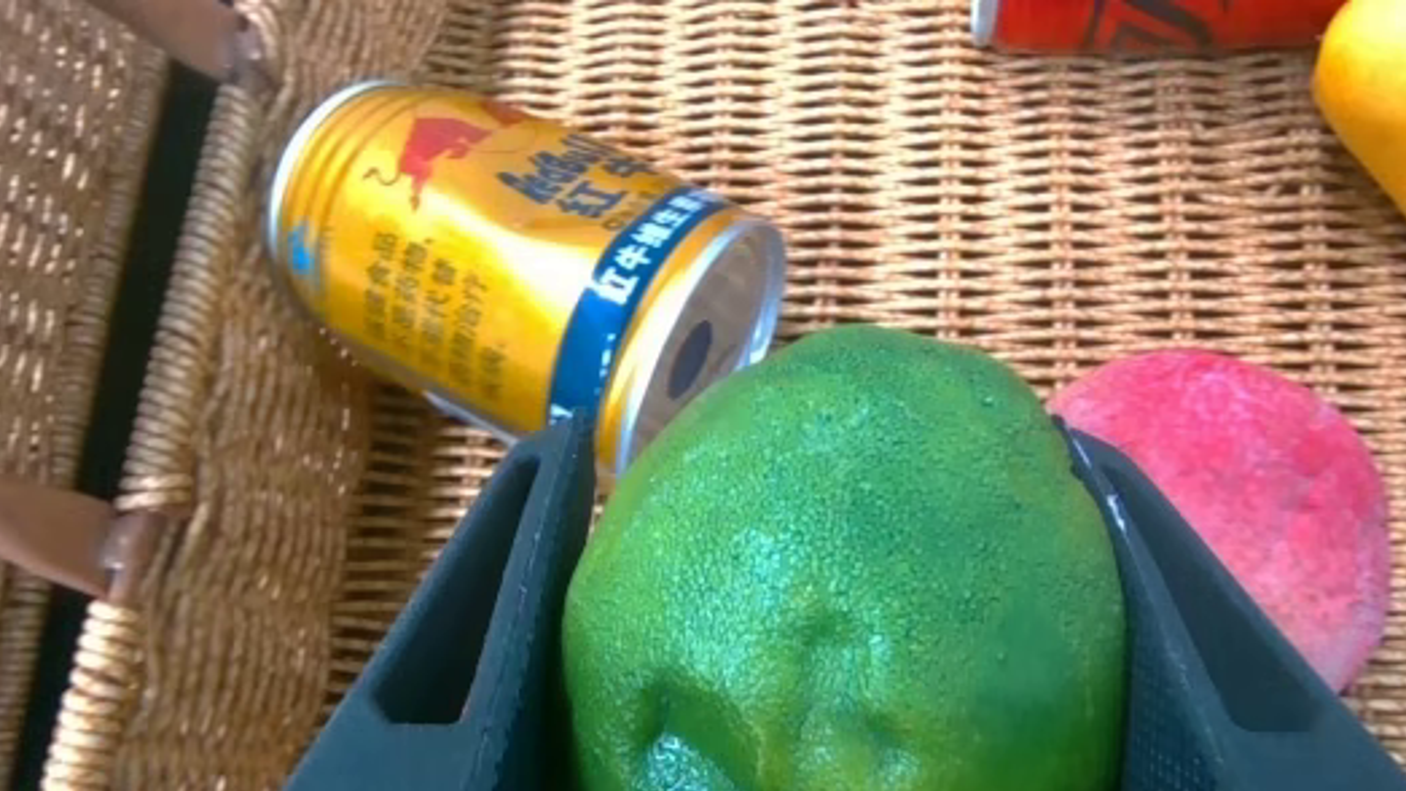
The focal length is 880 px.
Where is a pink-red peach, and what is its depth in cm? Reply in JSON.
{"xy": [1235, 499], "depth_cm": 12.7}
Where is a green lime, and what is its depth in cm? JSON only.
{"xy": [845, 647], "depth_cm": 8.1}
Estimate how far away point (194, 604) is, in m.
0.167
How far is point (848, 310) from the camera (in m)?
0.220
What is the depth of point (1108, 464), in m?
0.117
